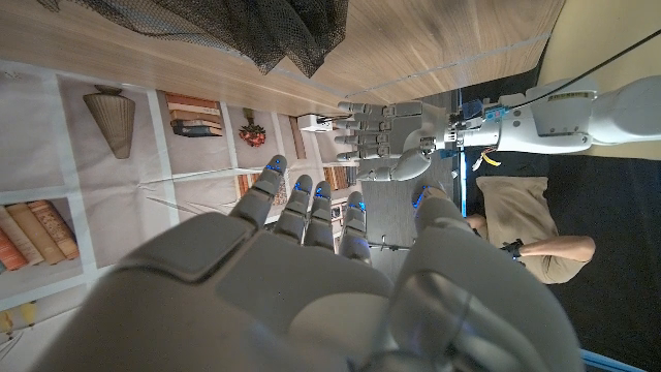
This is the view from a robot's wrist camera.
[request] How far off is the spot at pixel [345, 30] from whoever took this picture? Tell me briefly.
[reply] 13.7 inches.
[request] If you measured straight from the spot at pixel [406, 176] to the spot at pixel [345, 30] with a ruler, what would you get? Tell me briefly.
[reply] Best guess: 9.1 inches.
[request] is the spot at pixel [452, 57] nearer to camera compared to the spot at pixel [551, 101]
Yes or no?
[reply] No
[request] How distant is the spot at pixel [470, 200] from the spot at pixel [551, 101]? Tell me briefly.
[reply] It's about 75.4 inches.
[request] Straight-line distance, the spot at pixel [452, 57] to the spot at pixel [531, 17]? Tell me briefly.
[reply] ~5.5 inches
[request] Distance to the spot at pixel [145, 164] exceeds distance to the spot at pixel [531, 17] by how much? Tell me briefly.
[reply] I'd say 5.2 inches.
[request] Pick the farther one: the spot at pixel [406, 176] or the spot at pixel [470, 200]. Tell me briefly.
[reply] The spot at pixel [470, 200] is deeper.
